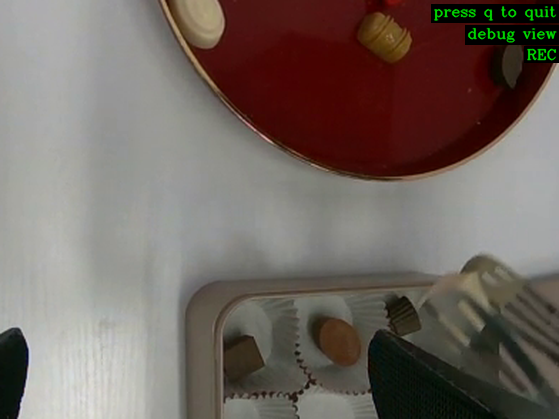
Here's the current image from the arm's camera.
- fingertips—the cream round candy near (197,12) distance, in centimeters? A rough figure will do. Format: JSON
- {"value_cm": 22}
